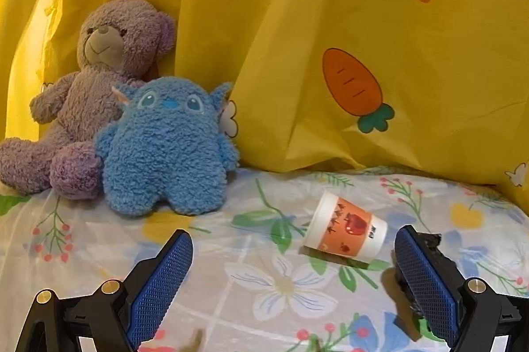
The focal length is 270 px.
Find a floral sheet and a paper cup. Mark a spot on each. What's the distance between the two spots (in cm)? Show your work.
Floral sheet: pixel (278, 347), depth ≈ 18.9 cm
Paper cup: pixel (345, 229), depth ≈ 26.9 cm
Offset across the image ≈ 11.0 cm
Depth offset = 26.9 − 18.9 = 8.0 cm
Straight-line distance = √(offset across the image² + depth offset²) = √(11.0² + 8.0²) = 13.6 cm
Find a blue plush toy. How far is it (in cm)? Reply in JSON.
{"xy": [165, 150], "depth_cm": 29.9}
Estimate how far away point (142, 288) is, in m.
0.07
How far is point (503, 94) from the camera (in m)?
0.31
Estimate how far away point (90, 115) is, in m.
0.34
